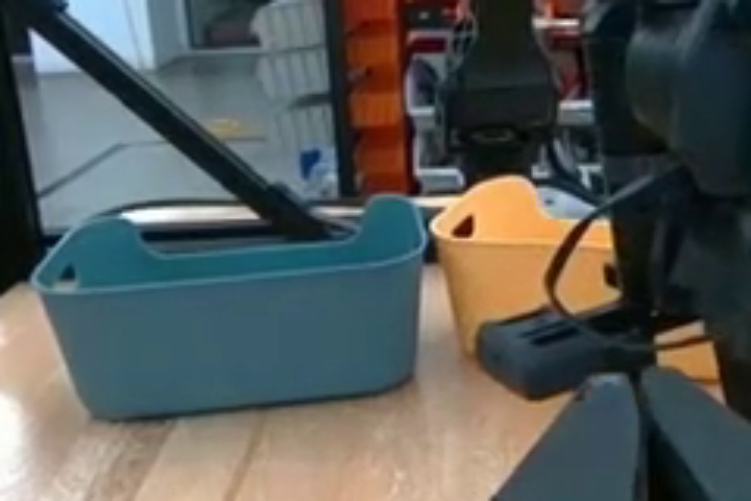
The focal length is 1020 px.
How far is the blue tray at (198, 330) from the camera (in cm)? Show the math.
Actual span ~ 18.5 cm
Edges: (51, 323), (416, 296)
Span in the image = sqrt((416 - 51)**2 + (323 - 296)**2) = 366 px
Distance from the camera = focal length * actual span / span in the image = 1020 * 18.5 / 366 = 51.6 cm
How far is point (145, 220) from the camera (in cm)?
81.7
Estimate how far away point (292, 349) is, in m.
0.53
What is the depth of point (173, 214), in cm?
81.1
